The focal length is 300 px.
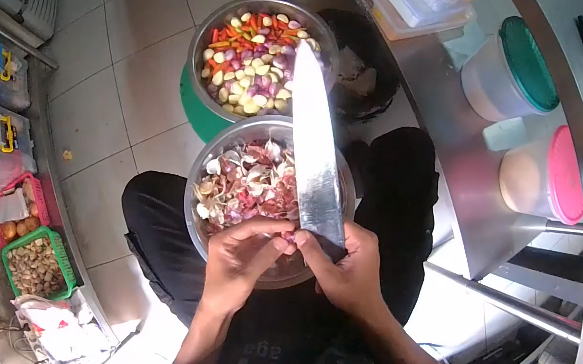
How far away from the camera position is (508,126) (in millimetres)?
757

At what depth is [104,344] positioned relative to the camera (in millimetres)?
771

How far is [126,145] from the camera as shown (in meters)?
1.050

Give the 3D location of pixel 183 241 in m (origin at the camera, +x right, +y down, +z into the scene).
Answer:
(-0.206, 0.116, 0.532)

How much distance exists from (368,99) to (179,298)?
818 millimetres

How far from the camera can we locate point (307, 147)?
0.960ft

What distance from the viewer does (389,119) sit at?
119.4 centimetres

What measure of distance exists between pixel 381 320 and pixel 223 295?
0.634 ft

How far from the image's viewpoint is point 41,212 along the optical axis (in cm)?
77.6

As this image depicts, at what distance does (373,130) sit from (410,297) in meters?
0.807

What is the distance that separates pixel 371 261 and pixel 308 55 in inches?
9.06

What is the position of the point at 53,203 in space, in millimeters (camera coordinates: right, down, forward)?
(-881, 84, 833)

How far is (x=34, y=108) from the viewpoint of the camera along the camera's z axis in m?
0.918

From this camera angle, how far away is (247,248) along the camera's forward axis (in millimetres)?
378

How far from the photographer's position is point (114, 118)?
104.7 cm

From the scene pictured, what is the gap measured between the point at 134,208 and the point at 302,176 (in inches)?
16.30

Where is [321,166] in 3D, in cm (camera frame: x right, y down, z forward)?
(3.1, -1.6, 29.9)
